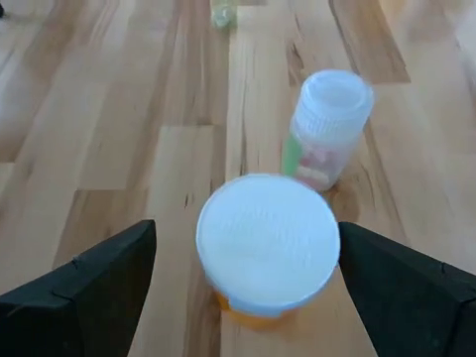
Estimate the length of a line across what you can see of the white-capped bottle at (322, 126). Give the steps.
Physical size ≈ 3.1 cm
Edge pixels: (293, 114), (357, 141)
Apparent size = √((357 − 293)² + (141 − 114)²) = 69 px
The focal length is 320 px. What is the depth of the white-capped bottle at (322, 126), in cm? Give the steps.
Distance = focal length × physical size ÷ apparent size = 320 × 3.1 ÷ 69 = 14.4 cm
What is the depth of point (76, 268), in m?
0.07
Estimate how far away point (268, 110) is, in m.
0.22
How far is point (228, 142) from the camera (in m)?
0.20
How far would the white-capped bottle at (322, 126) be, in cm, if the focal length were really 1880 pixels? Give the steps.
Distance = focal length × physical size ÷ apparent size = 1880 × 3.1 ÷ 69 = 84.5 cm
